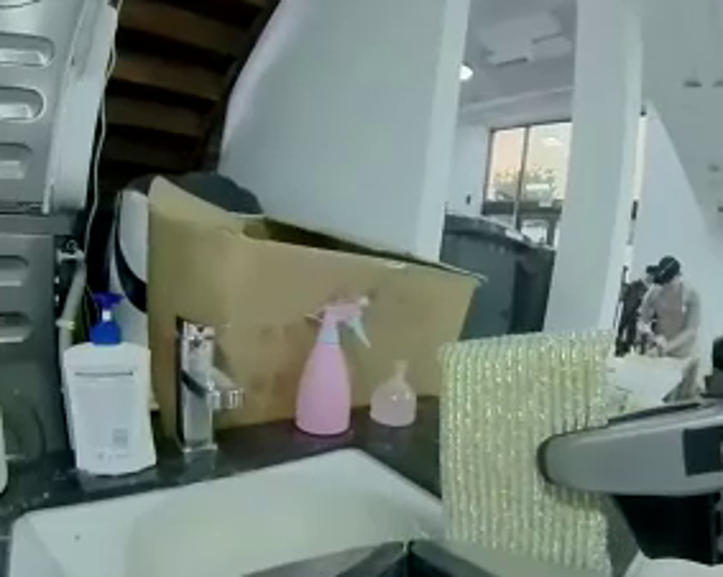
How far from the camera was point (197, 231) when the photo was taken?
558 millimetres

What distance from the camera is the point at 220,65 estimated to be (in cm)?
192.9

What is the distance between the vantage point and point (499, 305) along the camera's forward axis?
1.518 metres

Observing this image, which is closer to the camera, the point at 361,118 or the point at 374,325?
the point at 374,325

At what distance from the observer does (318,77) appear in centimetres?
153.1

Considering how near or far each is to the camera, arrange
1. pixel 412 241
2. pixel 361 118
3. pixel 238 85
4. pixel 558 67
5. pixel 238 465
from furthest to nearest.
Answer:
pixel 558 67 > pixel 238 85 > pixel 361 118 > pixel 412 241 > pixel 238 465

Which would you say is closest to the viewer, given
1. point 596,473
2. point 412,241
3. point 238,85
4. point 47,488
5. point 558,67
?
point 596,473

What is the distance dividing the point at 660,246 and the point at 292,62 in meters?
5.276

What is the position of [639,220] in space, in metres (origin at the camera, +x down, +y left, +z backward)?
(-1.069, -3.787, -4.640)

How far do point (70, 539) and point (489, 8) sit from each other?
411.0 centimetres

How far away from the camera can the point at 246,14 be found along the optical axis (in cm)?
169.4

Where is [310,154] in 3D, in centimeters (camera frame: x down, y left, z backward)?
(-52.7, 20.1, -151.9)

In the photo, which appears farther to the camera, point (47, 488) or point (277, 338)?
point (277, 338)

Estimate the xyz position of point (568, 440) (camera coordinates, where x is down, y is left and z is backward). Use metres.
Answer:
(0.065, -0.091, -0.147)

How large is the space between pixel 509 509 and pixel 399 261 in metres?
0.540

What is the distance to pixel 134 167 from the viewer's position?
7.295 ft

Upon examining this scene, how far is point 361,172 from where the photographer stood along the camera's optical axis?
1.250 m

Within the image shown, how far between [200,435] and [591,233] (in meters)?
1.586

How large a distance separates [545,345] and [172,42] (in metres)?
2.186

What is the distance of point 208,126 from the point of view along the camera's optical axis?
2.209m

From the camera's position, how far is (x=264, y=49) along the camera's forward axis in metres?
2.046

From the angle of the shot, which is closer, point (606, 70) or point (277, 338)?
point (277, 338)

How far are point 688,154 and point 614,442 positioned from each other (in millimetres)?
4784
